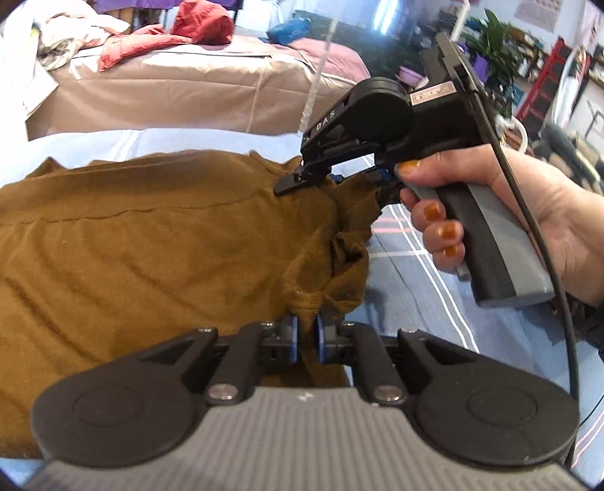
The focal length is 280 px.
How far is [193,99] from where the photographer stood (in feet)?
2.62

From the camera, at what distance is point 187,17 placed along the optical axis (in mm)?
755

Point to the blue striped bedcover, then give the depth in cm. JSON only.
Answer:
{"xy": [415, 272], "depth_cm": 23.0}

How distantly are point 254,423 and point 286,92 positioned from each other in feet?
3.15

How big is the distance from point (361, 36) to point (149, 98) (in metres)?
2.78

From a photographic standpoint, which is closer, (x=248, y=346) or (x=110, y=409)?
(x=110, y=409)

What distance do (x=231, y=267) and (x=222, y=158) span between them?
0.12 metres

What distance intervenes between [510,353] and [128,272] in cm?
31.5

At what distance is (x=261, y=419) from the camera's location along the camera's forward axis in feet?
0.17

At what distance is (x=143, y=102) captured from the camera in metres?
0.76

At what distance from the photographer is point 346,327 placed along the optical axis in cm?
10.3

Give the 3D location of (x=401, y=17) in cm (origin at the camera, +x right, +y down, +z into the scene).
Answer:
(121.2, -268.8, 247.5)

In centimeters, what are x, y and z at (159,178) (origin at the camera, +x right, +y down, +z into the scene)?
(-11.9, -5.3, 21.6)

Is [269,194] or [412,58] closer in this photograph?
[269,194]

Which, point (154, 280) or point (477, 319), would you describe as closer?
point (154, 280)

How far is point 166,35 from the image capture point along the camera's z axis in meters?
0.71

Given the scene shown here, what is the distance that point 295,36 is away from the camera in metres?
1.12

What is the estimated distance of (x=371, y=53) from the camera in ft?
8.76

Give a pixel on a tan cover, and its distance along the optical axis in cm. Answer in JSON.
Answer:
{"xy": [181, 90], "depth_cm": 77.0}
